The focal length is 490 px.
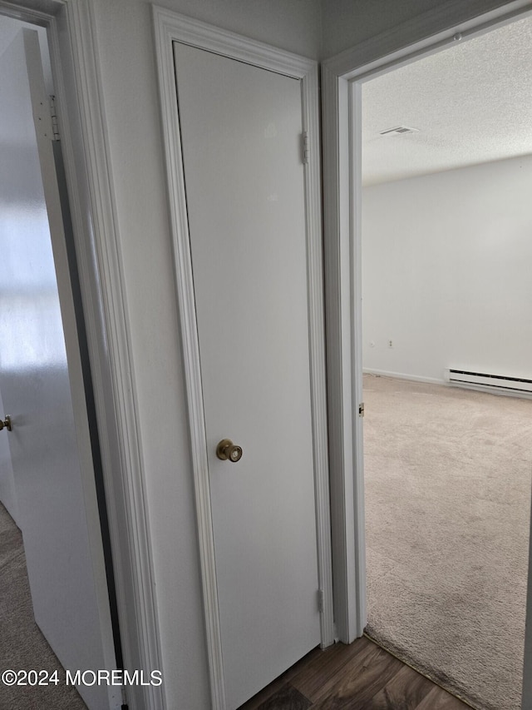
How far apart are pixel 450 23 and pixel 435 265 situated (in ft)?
15.7

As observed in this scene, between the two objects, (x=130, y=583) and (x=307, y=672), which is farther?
(x=307, y=672)

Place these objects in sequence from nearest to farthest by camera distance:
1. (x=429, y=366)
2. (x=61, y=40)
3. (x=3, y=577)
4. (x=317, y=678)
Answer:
(x=61, y=40), (x=317, y=678), (x=3, y=577), (x=429, y=366)

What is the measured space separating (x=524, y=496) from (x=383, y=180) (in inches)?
167

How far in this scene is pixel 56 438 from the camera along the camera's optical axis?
1516 millimetres

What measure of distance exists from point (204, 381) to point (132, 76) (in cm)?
84

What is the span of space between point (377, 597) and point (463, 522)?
0.91m

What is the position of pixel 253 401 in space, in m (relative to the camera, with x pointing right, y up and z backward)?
(-0.04, -0.15, -1.61)

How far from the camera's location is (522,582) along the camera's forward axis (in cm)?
231

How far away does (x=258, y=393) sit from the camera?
162 cm

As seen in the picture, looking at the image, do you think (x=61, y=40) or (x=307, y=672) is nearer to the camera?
(x=61, y=40)

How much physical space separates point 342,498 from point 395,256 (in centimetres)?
490

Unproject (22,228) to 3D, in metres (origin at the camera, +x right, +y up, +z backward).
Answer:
(-0.73, 0.38, -1.46)

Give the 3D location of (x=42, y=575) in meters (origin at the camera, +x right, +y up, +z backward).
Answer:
(-0.87, -0.86, -1.92)

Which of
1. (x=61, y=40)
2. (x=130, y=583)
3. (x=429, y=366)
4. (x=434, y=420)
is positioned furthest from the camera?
(x=429, y=366)

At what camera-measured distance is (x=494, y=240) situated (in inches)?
210

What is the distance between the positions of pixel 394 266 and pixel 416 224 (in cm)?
58

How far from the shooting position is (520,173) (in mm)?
5059

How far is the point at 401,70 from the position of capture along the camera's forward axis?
8.43ft

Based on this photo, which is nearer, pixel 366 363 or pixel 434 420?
pixel 434 420

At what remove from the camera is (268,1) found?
1.52 metres

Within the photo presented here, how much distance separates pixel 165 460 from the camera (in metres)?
1.41

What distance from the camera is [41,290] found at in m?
1.41
